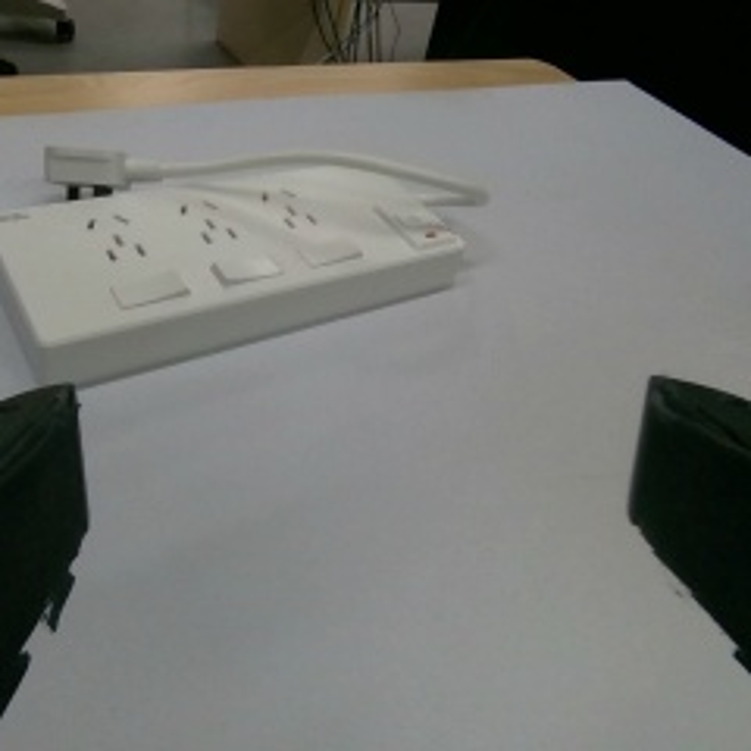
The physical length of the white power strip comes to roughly 21 cm.
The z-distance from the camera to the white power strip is 28 cm.
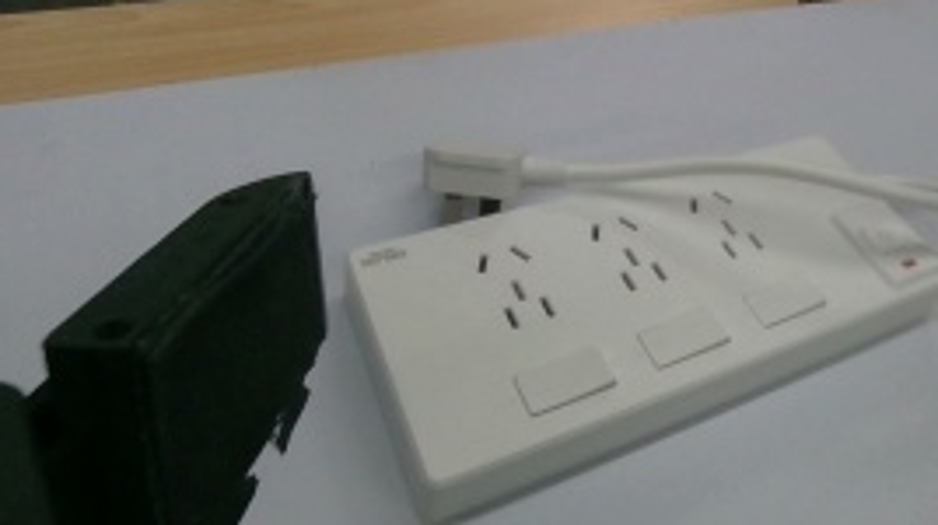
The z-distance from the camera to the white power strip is 25 cm.
